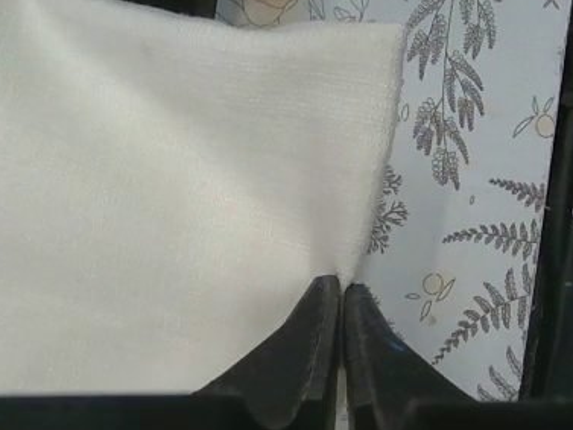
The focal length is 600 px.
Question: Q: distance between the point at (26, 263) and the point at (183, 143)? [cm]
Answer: approx. 6.1 centimetres

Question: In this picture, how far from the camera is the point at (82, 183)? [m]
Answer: approx. 0.189 metres

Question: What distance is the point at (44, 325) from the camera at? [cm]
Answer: approx. 19.1 centimetres

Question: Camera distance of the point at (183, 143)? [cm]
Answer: approx. 18.3 centimetres

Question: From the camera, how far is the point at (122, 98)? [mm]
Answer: approx. 184 millimetres

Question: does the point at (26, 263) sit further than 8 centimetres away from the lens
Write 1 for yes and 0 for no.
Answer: 1

